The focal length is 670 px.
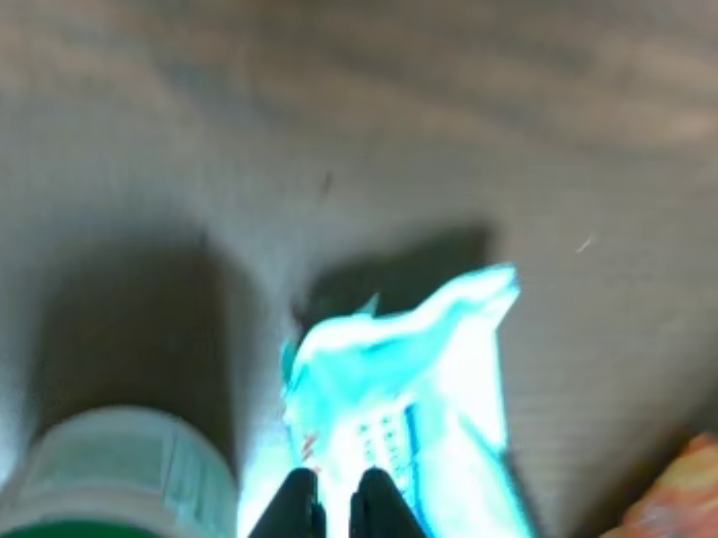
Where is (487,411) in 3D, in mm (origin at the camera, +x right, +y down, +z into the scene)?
(37, 41, 194)

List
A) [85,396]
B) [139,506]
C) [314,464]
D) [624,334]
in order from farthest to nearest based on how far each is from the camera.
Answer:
[624,334]
[85,396]
[314,464]
[139,506]

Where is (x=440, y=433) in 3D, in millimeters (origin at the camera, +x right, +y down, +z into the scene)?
(22, 44, 180)

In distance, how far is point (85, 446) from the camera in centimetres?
16.7

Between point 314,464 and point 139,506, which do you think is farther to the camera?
point 314,464

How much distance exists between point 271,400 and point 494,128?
10.3 centimetres

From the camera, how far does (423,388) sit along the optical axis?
0.178m

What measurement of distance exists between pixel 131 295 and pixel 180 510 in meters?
0.064

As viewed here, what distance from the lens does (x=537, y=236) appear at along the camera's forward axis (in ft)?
0.667

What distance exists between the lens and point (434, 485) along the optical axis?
0.182 m

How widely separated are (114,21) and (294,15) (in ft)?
0.155

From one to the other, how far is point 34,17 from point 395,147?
4.01 inches

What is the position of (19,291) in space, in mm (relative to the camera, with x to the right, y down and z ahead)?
(-95, 6, 183)

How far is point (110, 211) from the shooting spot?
0.182m

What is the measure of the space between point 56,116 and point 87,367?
0.071 metres

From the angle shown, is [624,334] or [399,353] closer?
[399,353]

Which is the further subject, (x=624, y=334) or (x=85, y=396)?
(x=624, y=334)

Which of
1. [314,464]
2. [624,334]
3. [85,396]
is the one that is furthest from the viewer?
[624,334]

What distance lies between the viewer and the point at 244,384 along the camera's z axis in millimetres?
198

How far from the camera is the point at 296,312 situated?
196mm

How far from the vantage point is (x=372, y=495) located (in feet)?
0.272

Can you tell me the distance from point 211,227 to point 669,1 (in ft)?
0.480

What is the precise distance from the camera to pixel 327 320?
0.597 ft
